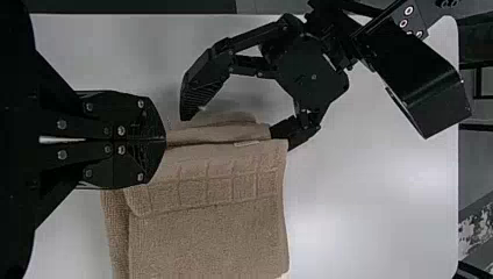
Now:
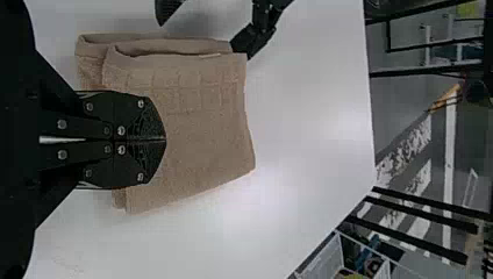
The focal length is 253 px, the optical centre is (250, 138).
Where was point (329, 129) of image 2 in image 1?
[403, 202]
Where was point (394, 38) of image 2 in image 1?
[487, 86]
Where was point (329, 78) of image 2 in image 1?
[409, 143]
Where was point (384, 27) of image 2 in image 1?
[474, 73]
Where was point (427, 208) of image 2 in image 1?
out of view
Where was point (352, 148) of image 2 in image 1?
[430, 226]
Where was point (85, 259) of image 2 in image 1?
out of view
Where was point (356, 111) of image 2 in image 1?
[439, 181]
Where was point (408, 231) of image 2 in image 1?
out of view
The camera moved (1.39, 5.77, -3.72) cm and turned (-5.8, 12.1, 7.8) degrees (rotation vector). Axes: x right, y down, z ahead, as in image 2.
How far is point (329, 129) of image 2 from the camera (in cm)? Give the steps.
In image 1: (403, 202)
Lens distortion: small
Without the rotation = (403, 202) rotated by (5.8, -12.1, -7.8) degrees = (340, 155)
Shift in y = 155 - 129 = 26 px
Pixels from centre = 155 - 138 = 17 px
Depth = (focal length * move down - pixels from centre * move ahead) / shift = (253 * 5.77 - 17 * (-3.72)) / 26 = (1459.81 - (-63.24)) / 26 = 1523.05 / 26 = 58.6 cm
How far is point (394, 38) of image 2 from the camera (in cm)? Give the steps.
In image 1: (487, 86)
Lens distortion: small
Without the rotation = (487, 86) rotated by (5.8, -12.1, -7.8) degrees = (398, 44)
Shift in y = 44 - 38 = 6 px, too small to triangulate
Estimated depth: about 263.1 cm
